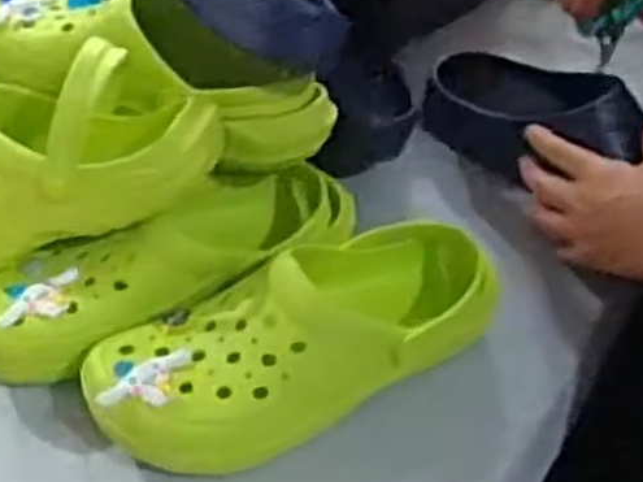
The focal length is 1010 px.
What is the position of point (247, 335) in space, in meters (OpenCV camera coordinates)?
(-0.046, 0.059, 0.623)

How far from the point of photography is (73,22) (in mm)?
696

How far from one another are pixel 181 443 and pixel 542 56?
1.593ft

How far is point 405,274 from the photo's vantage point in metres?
0.723

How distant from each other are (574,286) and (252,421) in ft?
0.826

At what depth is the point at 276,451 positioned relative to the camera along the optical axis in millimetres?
605

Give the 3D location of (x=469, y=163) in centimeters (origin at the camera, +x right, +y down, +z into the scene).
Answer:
(11.7, -6.2, 80.0)

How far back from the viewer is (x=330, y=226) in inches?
27.81

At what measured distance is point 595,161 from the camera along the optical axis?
704 mm

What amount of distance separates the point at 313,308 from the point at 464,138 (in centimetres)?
25.4

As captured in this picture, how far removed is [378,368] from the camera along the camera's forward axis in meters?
0.632

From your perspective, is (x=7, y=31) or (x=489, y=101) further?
(x=489, y=101)

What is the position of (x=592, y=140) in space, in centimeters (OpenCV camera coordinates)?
(19.3, -7.1, 72.2)

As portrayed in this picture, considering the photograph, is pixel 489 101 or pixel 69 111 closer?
pixel 69 111

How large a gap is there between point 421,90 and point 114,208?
0.993 feet

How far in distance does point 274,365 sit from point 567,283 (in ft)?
0.748

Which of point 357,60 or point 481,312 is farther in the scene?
point 357,60

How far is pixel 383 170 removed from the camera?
0.827 meters

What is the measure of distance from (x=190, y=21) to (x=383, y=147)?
0.195 m

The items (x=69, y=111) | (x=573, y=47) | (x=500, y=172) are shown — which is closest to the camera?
(x=69, y=111)

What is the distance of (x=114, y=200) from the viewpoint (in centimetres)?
62.6

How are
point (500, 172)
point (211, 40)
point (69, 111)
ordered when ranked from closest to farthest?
point (69, 111) → point (211, 40) → point (500, 172)

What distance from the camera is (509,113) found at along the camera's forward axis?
769 millimetres
